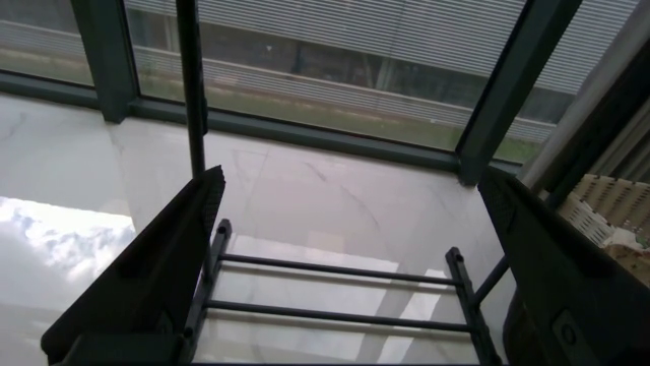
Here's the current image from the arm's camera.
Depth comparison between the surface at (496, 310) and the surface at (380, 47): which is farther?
The surface at (380, 47)
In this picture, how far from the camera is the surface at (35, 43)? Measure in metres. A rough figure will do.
1.3 metres
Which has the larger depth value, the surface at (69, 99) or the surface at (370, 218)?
The surface at (69, 99)
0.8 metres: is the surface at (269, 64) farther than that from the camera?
Yes
